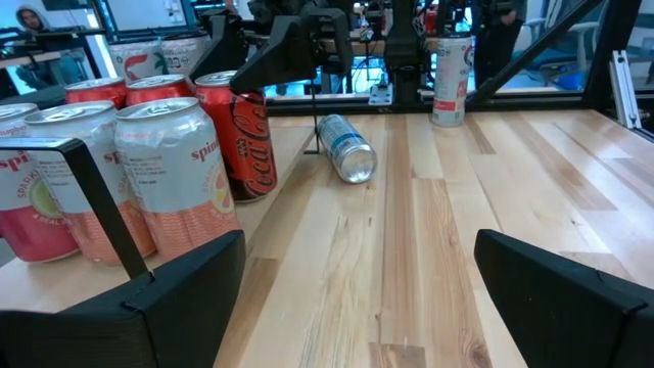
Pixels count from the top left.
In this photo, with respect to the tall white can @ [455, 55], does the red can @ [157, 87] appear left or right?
left

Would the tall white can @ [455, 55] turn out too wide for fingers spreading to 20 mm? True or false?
true

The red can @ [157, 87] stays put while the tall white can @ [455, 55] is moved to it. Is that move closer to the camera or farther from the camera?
closer

